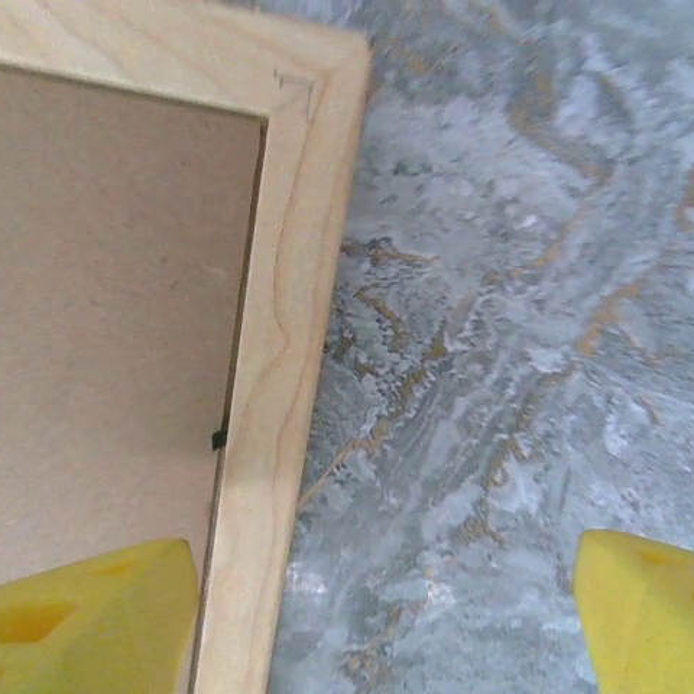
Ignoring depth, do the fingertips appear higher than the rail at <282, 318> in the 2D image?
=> No.
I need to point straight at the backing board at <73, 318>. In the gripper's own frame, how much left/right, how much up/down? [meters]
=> Left by 0.057 m, up by 0.032 m.
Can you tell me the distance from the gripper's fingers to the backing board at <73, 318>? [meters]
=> 0.071 m.
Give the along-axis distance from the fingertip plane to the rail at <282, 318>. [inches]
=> 1.0 in.
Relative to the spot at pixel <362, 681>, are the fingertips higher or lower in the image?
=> Higher.
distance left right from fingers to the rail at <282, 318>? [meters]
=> Left by 0.018 m.
